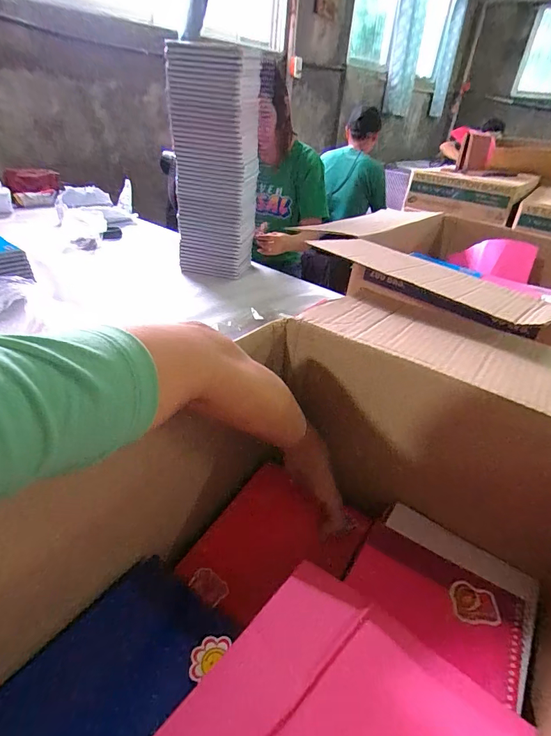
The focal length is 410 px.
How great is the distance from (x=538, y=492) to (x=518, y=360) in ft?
0.433

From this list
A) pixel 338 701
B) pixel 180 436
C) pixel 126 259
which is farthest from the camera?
pixel 126 259

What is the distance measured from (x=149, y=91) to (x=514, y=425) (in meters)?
2.341

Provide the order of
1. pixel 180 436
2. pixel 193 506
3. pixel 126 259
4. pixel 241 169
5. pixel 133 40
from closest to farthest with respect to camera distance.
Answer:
pixel 180 436 < pixel 193 506 < pixel 241 169 < pixel 126 259 < pixel 133 40

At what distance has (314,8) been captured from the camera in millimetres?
2094

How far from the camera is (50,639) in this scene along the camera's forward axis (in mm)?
320

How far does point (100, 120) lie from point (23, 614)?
2.347 metres

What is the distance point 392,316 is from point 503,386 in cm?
16.0

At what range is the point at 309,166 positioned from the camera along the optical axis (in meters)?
1.417

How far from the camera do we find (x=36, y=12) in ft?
4.934

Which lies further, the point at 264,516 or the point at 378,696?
the point at 264,516

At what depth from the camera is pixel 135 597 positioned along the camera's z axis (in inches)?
14.22

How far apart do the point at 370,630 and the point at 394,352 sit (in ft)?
0.810

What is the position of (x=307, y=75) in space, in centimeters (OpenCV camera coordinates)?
(19.1, -173.0, 241.7)

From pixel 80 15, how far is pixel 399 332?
6.684ft

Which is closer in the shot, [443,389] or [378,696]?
[378,696]

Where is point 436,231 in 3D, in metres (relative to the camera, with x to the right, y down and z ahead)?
(0.378, -0.321, 0.959)

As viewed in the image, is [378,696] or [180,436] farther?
[180,436]

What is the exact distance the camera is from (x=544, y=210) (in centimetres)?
135.4

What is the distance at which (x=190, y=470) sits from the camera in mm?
416

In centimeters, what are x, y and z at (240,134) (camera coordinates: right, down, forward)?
(-9.3, -60.8, 106.4)

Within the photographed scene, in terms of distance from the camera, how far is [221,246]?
1.222 m

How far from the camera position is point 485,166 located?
158.9 cm
